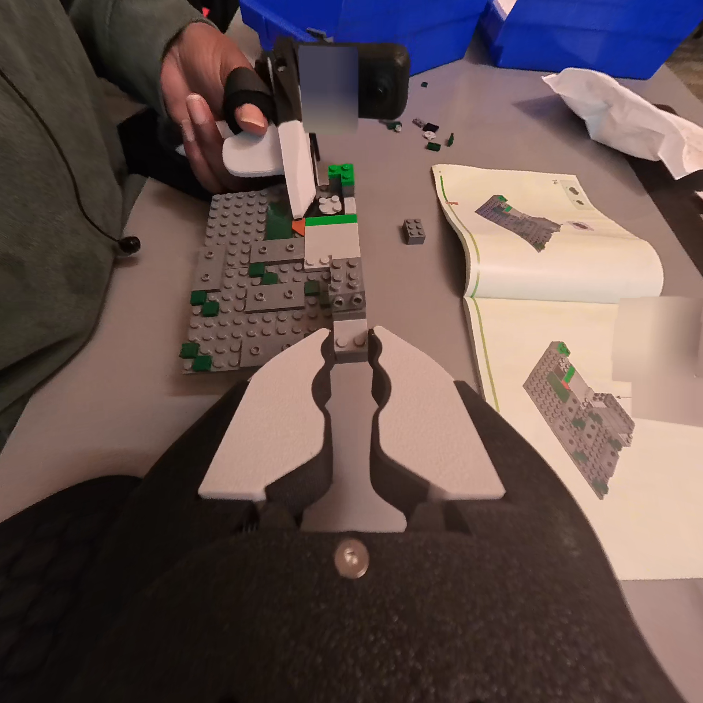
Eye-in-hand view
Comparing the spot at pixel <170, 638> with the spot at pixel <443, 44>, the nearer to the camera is the spot at pixel <170, 638>.
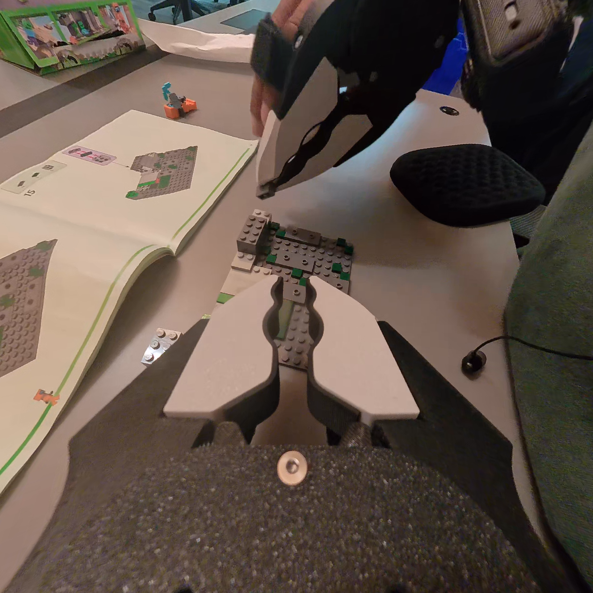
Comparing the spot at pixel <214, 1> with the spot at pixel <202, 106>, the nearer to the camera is the spot at pixel <202, 106>.
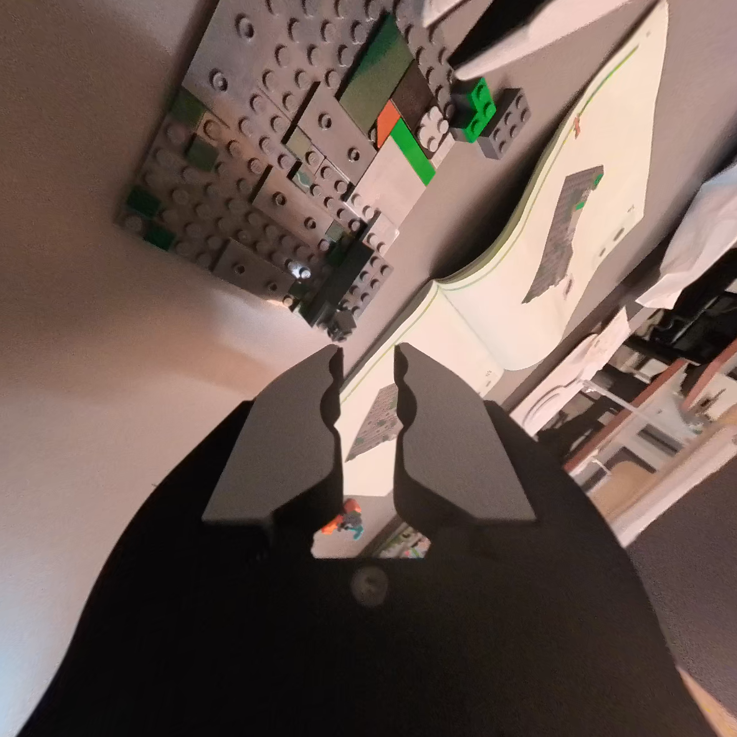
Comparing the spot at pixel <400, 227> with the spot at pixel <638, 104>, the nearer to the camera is the spot at pixel <400, 227>.
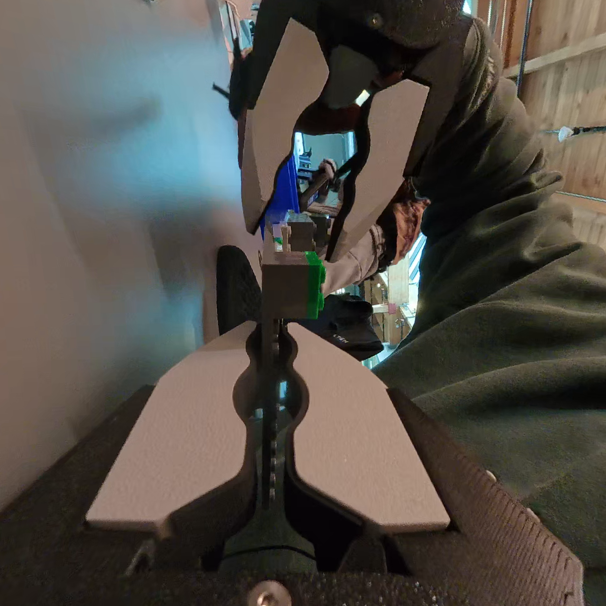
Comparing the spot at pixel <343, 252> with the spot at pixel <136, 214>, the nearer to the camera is the spot at pixel <136, 214>.
